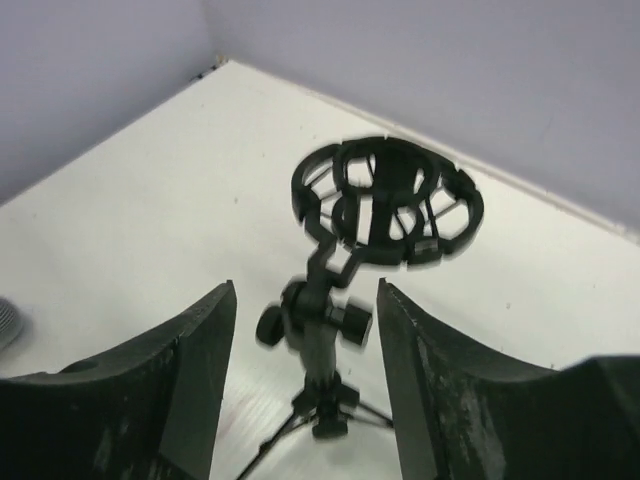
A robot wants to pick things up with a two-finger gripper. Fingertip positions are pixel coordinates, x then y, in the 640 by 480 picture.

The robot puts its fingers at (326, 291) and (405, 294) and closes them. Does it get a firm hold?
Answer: No

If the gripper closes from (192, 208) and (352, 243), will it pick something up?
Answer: No

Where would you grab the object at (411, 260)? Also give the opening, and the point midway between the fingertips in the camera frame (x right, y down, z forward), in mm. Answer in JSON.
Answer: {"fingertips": [[283, 265], [461, 276]], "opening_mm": 86, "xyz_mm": [23, 14, 192]}

